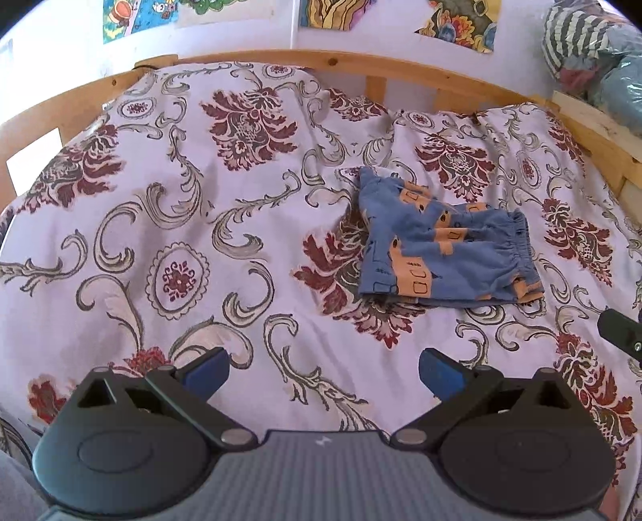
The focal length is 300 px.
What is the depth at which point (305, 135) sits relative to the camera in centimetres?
43.5

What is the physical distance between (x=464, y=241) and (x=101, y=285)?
374 millimetres

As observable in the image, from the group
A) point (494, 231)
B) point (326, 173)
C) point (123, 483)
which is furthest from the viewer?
point (326, 173)

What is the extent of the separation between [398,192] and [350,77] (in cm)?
42.4

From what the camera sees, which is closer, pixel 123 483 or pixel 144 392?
pixel 123 483

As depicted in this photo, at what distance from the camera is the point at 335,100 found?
54.7 cm

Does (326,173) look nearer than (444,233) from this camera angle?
No

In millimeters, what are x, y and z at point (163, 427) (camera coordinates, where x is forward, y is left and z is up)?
(56, 38, -35)

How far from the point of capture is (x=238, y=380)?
0.205m

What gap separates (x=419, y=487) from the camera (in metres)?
0.043

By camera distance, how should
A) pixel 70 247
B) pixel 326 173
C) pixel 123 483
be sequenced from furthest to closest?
1. pixel 326 173
2. pixel 70 247
3. pixel 123 483

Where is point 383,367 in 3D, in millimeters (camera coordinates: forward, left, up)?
(229, -48, -72)

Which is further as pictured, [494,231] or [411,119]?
[411,119]

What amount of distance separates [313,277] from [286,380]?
0.382 feet

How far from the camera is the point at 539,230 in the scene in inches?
15.32

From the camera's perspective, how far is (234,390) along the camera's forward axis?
0.198 m

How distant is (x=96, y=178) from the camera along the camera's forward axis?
0.755 feet

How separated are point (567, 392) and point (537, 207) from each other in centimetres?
50.0

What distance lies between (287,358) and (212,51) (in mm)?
752

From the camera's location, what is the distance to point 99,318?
0.180 m

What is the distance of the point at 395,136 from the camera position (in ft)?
1.605

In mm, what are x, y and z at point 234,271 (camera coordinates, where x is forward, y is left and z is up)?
(277, 87, 6)

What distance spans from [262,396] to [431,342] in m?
0.153
